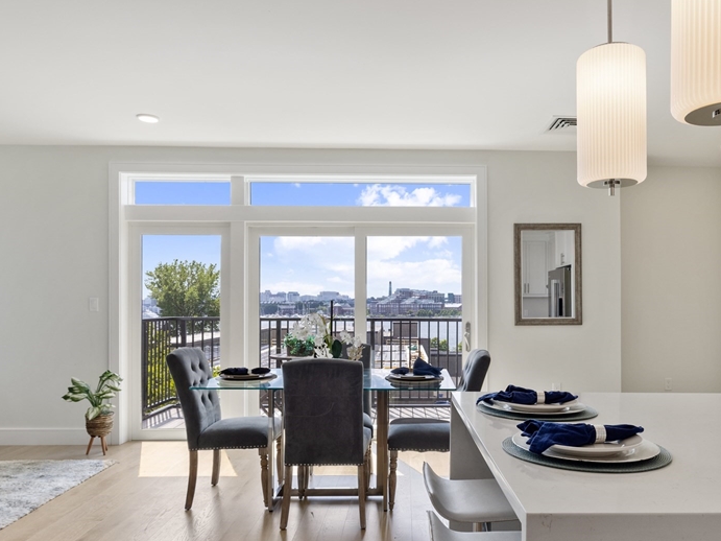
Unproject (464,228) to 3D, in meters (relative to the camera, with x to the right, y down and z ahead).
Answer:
(0.91, -0.36, 5.07)

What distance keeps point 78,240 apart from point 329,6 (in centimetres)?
340

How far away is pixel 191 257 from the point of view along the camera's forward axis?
17.2 ft

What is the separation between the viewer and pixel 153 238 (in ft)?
17.4

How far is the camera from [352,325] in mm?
5124

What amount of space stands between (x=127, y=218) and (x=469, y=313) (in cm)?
299

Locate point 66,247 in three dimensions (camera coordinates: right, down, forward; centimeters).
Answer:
(-241, -18, 519)

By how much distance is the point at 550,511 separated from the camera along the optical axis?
2.70ft

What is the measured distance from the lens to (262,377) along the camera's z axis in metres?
3.46

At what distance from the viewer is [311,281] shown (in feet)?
16.9

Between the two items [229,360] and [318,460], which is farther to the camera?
[229,360]

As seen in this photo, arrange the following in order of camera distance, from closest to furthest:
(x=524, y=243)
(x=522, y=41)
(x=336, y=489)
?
(x=522, y=41) < (x=336, y=489) < (x=524, y=243)

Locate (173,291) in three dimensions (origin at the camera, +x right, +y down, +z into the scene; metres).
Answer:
(-1.58, 0.19, 5.25)

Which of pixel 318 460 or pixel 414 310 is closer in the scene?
pixel 318 460

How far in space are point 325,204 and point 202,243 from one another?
1.10m

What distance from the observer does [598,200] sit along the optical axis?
488 cm

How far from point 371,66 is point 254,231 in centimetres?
226

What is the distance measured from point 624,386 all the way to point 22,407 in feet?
17.1

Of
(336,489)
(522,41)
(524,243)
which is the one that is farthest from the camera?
(524,243)

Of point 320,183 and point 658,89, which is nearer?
point 658,89

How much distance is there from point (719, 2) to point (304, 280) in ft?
14.1

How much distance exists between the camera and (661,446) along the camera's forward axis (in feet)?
3.98

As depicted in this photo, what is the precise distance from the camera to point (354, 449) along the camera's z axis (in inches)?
119
